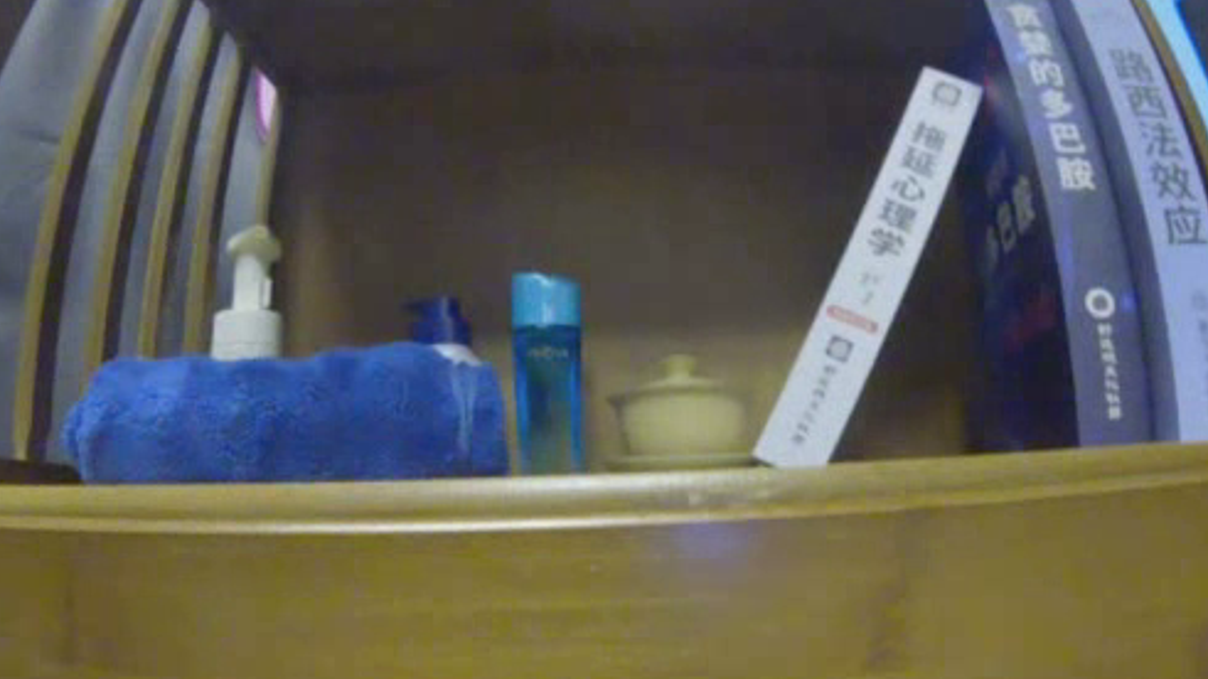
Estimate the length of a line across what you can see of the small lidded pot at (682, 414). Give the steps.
Actual size: about 6.9 cm
Edge pixels: (618, 410), (746, 410)
Size in the image = 746 - 618 = 128 px
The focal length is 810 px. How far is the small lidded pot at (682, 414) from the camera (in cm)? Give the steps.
Depth = focal length * actual size / size in the image = 810 * 6.9 / 128 = 43.7 cm
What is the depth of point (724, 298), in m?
0.545
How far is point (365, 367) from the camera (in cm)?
29.4
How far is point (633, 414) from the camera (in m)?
0.440
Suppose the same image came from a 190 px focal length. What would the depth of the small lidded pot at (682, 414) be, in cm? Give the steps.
Depth = focal length * actual size / size in the image = 190 * 6.9 / 128 = 10.2 cm
